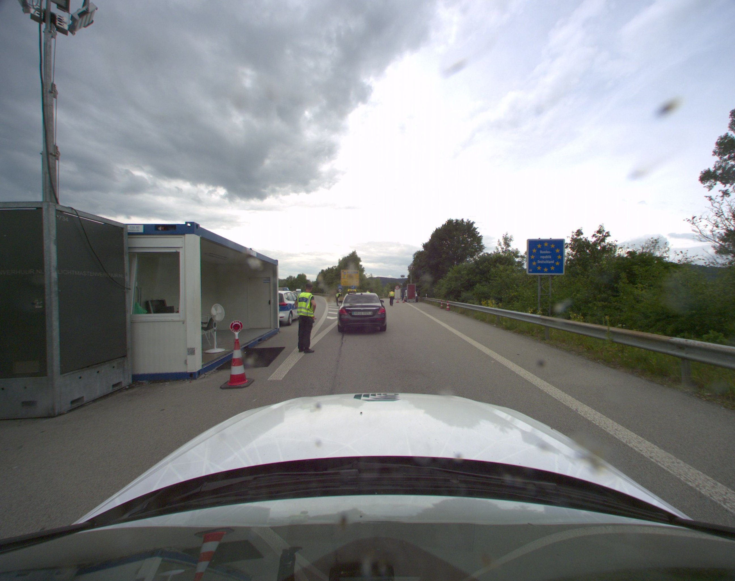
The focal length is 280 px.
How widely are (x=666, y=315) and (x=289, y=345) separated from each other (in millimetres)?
9767

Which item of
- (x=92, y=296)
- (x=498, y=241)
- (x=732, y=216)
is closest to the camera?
(x=92, y=296)

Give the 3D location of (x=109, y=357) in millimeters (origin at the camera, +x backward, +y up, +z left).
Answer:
(-4285, -1061, 4109)

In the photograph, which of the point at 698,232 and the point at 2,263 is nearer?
the point at 2,263

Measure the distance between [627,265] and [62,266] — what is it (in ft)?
48.9

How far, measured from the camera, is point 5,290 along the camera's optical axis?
11.4ft

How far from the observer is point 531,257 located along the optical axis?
1167 cm

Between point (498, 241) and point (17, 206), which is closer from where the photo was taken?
point (17, 206)

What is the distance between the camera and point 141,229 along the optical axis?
488cm

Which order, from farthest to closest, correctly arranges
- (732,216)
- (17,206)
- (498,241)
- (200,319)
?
(498,241)
(732,216)
(200,319)
(17,206)

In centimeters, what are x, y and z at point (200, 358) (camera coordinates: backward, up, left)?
(-507, -127, 316)

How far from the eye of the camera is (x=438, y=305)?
27.9 m

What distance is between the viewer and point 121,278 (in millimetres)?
4518

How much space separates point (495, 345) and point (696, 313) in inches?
172

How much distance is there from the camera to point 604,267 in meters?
10.8

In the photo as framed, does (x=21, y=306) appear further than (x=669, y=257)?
No

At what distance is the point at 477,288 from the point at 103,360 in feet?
63.1

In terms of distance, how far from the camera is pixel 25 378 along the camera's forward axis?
138 inches

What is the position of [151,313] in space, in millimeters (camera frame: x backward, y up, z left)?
(-5113, -458, 4110)

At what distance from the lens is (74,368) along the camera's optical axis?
371 cm

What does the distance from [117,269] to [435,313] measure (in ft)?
54.3

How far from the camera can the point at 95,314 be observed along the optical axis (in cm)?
406

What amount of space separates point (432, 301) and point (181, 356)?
99.5 ft
